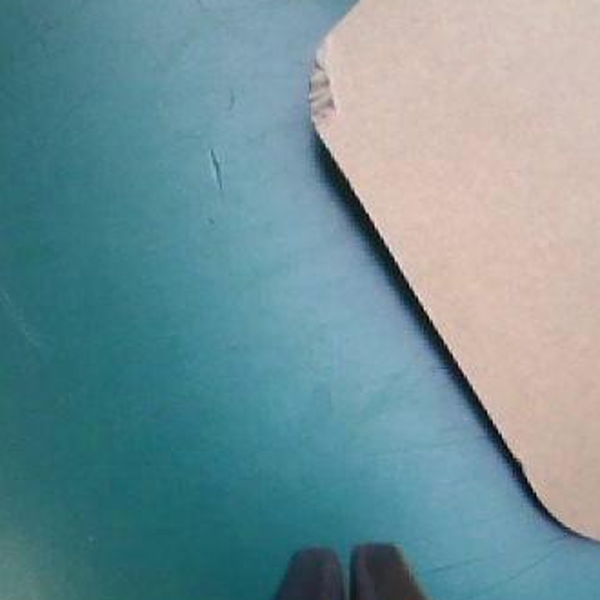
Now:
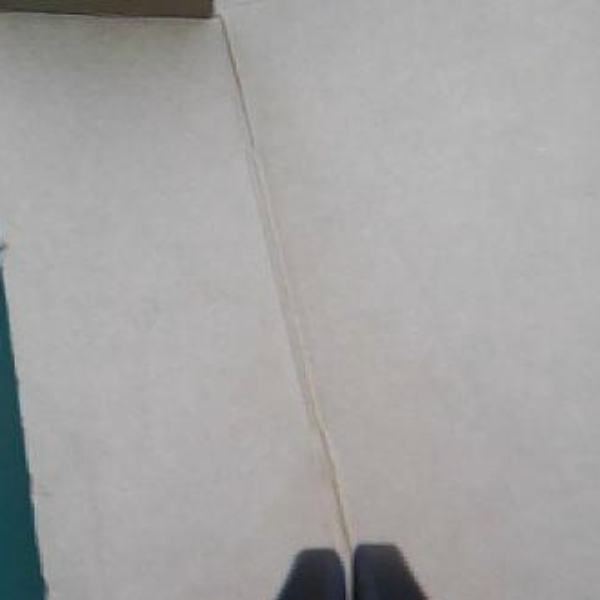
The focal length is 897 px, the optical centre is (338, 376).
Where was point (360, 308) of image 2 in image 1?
out of view
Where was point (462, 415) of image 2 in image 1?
out of view
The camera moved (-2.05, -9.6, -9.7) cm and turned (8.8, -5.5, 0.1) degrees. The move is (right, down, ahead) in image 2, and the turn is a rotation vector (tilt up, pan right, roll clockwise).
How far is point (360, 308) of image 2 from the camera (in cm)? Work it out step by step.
In image 1: out of view, so can't triangulate
Depth ≈ 33.0 cm
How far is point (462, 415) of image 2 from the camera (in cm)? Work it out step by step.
In image 1: out of view, so can't triangulate
Depth ≈ 31.3 cm
